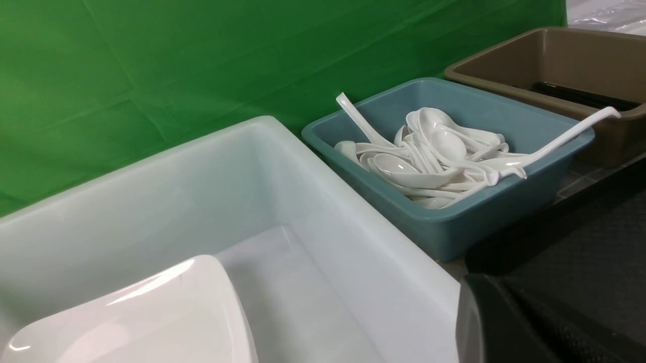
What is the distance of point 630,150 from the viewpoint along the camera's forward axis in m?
0.54

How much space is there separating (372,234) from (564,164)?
274mm

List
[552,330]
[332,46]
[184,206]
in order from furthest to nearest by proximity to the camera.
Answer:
[332,46] > [184,206] > [552,330]

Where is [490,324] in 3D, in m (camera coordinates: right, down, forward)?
(0.033, 0.027, 0.090)

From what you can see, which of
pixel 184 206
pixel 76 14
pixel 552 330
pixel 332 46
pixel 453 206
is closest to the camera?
pixel 552 330

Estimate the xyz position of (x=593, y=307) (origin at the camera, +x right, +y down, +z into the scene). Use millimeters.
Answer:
(233, 104, 396)

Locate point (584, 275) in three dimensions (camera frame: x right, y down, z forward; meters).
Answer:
(0.242, 0.082, 0.427)

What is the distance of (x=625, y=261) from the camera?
0.43 metres

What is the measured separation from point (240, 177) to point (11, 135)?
0.25 metres

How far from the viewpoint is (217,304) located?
0.46 meters

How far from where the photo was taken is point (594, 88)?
70.7cm

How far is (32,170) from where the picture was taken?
1.689 feet

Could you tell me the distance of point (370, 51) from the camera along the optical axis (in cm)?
65.0

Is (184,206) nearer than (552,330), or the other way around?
(552,330)

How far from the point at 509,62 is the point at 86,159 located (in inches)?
25.14

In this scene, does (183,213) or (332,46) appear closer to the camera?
(183,213)

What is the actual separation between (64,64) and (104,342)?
11.61 inches

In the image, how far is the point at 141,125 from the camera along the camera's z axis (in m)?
0.55

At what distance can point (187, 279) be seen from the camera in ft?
1.62

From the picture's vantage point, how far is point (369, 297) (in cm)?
37.3

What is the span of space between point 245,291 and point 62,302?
8.73 inches

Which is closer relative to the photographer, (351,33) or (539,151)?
(539,151)

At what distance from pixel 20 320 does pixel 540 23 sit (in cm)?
87.1
